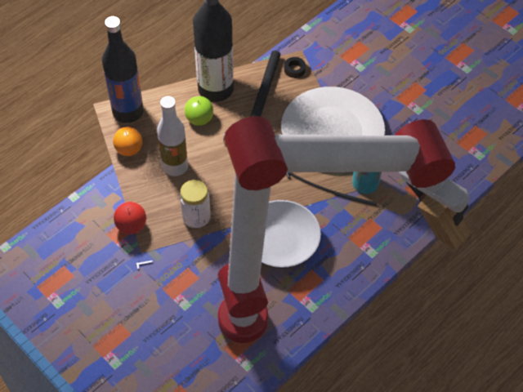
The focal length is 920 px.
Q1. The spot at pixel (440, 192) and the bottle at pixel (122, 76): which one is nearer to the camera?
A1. spot at pixel (440, 192)

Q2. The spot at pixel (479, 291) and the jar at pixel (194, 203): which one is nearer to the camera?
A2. jar at pixel (194, 203)

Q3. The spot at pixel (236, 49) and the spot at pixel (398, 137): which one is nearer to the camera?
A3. spot at pixel (398, 137)

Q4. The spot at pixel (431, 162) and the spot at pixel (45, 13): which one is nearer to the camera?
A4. spot at pixel (431, 162)

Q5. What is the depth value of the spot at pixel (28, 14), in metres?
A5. 3.48

